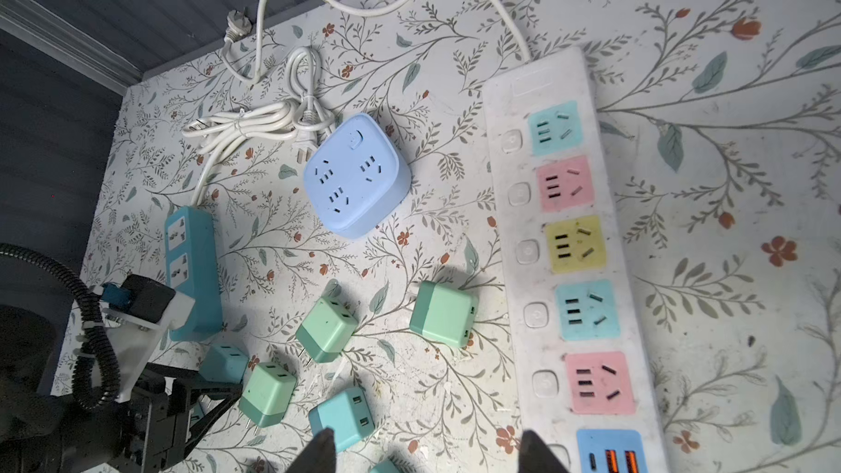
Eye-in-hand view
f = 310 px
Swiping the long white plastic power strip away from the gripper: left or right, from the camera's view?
right
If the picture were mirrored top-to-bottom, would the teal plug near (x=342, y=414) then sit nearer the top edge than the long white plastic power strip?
yes
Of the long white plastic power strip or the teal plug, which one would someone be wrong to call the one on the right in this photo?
the teal plug
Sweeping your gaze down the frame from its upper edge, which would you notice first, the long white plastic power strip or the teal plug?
the long white plastic power strip
